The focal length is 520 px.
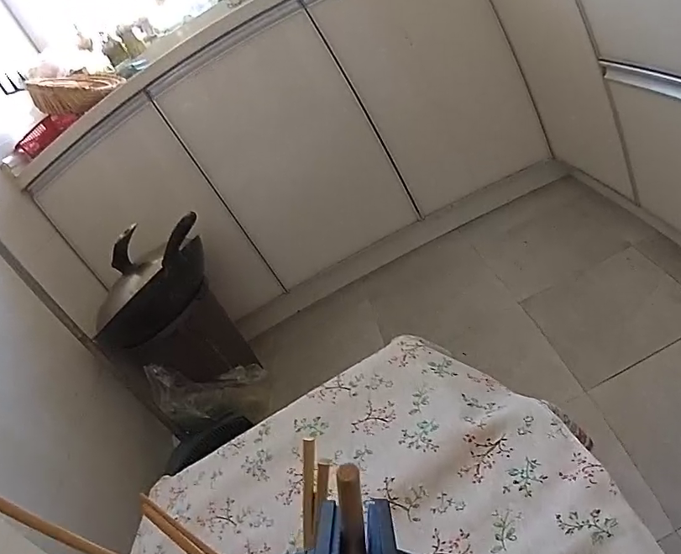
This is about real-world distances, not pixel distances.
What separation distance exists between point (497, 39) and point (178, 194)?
85.7 centimetres

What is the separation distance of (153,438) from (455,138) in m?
1.036

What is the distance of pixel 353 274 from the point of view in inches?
55.35

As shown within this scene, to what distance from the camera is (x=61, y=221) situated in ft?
3.924

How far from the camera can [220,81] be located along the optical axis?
1.119 m

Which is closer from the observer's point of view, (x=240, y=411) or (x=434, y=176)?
(x=240, y=411)

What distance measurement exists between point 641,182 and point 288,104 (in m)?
0.780

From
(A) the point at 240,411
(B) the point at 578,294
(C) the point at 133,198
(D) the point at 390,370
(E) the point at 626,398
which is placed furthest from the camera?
(C) the point at 133,198

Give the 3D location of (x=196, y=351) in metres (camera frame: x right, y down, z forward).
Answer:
(-0.324, 0.160, 1.127)

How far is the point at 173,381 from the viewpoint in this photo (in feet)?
3.613

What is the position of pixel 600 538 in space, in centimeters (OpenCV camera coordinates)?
(20.8, 19.6, 33.2)

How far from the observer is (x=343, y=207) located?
4.279 ft

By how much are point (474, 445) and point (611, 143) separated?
2.541 ft

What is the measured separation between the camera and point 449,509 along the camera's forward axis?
1.426 ft

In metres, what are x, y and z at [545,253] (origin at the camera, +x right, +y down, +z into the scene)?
(0.465, -0.068, 1.126)

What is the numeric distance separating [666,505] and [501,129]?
3.215ft

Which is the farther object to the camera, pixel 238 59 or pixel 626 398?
pixel 238 59

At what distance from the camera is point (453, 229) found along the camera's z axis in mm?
1386

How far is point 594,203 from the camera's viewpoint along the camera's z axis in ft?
3.877

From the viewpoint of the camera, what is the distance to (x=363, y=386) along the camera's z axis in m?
0.626

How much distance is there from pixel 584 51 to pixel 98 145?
3.504 feet

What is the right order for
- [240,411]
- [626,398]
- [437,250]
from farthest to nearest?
[437,250] > [240,411] > [626,398]

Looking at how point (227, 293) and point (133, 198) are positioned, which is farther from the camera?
point (227, 293)
